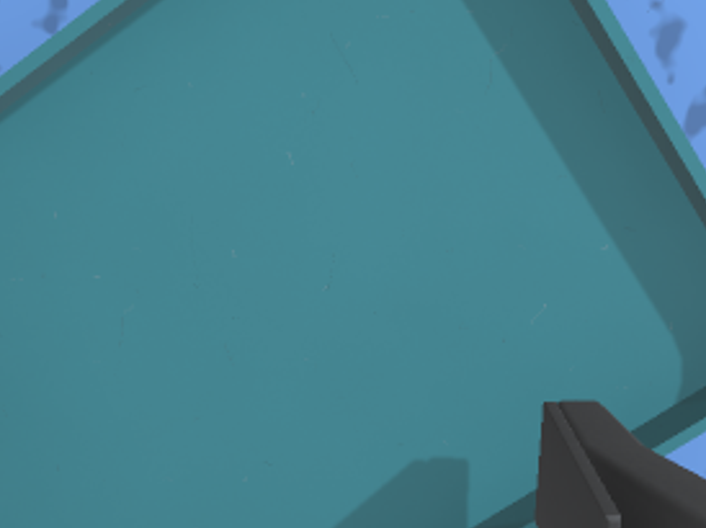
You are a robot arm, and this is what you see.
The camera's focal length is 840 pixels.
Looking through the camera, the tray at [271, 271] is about 14 cm away.
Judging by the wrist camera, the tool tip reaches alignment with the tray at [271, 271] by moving up.
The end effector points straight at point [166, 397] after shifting 1 cm left and 0 cm up.
